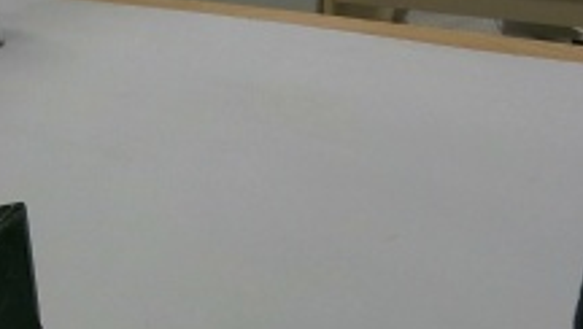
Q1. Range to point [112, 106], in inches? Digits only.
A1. 14

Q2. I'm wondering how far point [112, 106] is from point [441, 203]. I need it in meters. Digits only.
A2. 0.20

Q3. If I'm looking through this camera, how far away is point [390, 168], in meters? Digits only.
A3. 0.28

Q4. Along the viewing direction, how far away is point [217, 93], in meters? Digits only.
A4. 0.36

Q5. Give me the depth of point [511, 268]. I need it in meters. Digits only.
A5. 0.22

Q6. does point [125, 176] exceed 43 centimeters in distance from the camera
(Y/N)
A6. N

